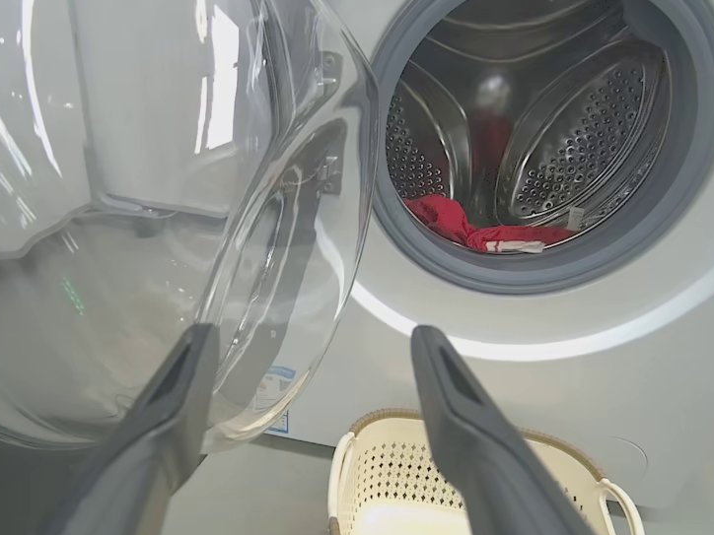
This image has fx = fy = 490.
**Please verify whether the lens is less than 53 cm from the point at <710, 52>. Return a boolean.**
true

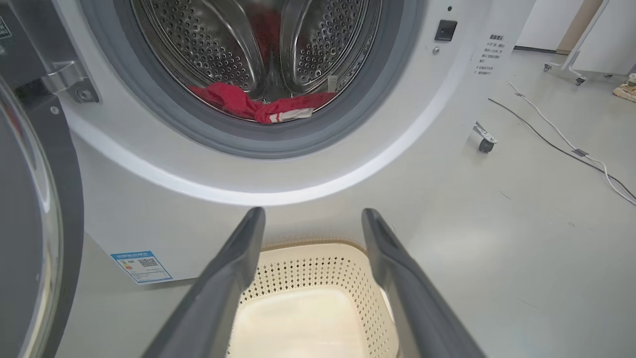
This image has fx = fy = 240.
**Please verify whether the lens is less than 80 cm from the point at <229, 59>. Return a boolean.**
true

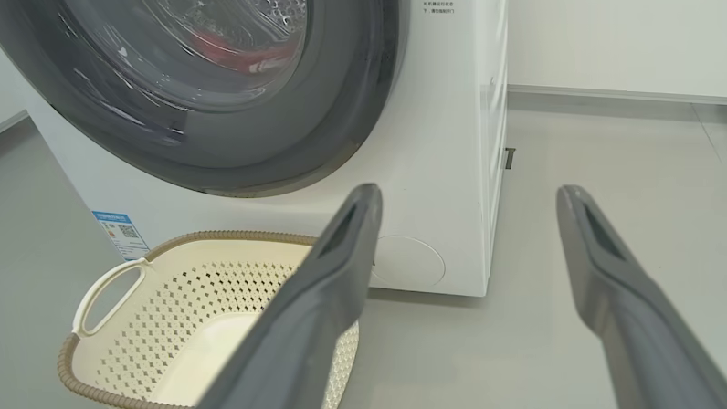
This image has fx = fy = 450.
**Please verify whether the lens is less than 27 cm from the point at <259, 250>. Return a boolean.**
false

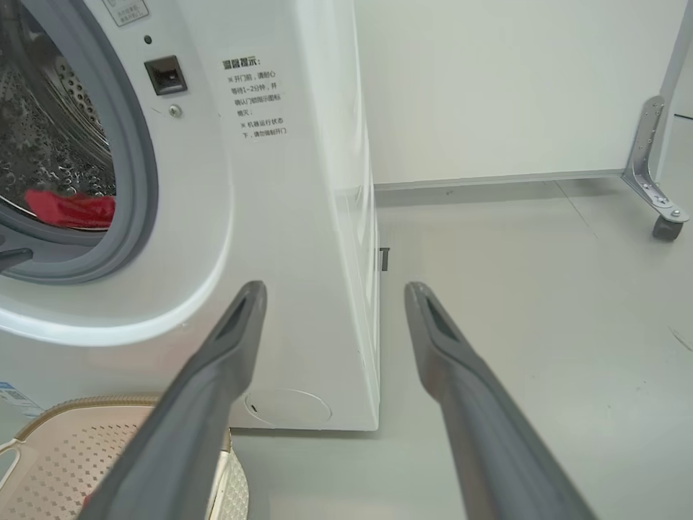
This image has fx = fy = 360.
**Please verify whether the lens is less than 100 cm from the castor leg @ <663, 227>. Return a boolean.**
true

